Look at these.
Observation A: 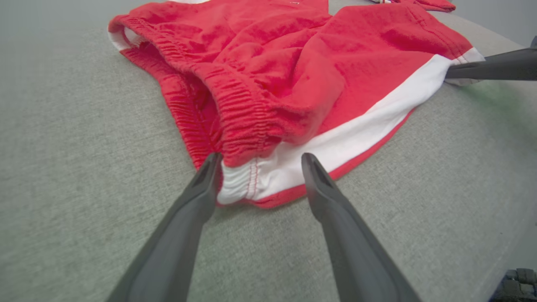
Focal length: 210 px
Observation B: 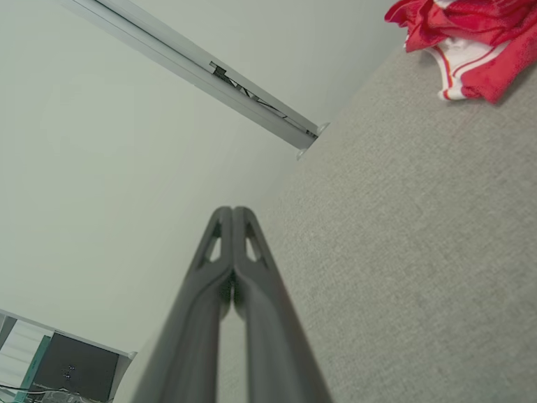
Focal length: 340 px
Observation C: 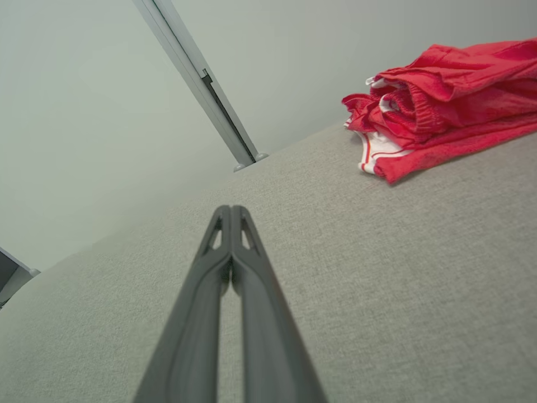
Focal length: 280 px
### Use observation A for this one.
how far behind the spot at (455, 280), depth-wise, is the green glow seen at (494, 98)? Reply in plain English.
Roughly 0.110 m farther from the camera.

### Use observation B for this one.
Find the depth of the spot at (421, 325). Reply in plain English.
The depth is 0.198 m.

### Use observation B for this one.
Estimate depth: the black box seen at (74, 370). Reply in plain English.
It's about 1.914 m away.

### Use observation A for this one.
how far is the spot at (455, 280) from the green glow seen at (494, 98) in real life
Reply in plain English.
Somewhere around 0.226 m.

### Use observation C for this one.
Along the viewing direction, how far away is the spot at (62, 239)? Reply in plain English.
0.915 m or so.

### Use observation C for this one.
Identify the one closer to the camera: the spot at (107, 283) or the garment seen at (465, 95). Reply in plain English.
The garment seen at (465, 95), it seems.

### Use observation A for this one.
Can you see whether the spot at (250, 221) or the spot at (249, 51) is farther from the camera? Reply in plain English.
That would be the spot at (249, 51).

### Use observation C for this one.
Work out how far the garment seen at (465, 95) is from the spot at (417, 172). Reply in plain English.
That's roughly 0.074 m.

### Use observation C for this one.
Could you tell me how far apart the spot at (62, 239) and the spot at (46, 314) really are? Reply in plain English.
0.665 m or so.

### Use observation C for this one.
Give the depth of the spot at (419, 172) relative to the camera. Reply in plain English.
I'd say 0.274 m.

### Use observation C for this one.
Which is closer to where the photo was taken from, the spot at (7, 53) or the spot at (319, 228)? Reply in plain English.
Going with the spot at (319, 228).

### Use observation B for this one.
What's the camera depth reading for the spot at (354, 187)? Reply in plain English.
It's 0.307 m away.

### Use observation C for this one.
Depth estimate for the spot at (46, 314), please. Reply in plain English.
About 0.389 m.

